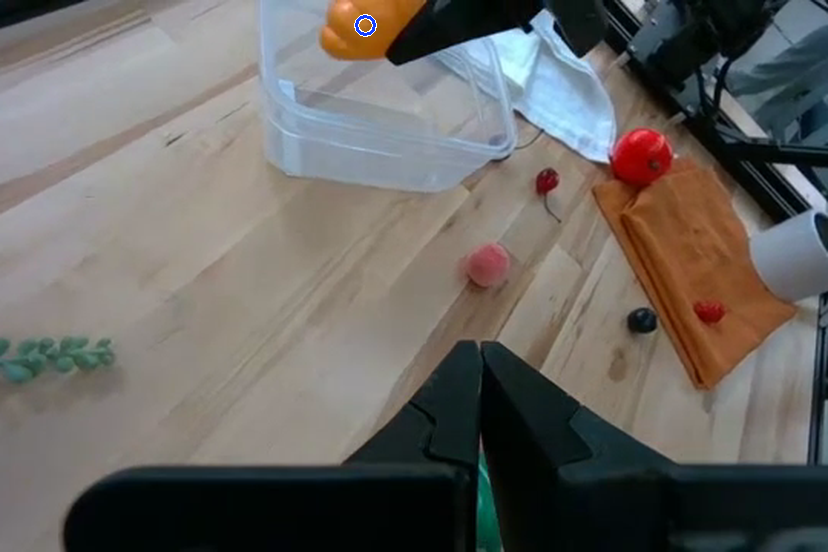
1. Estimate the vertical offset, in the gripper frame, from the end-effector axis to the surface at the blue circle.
For the arm to point straight at the surface at the blue circle, its up/down shift in the gripper's own frame is 3.8 inches up.
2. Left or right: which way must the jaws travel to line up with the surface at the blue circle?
For alignment with the surface at the blue circle, the direction of travel is left.
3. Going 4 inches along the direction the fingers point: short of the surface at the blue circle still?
Yes.
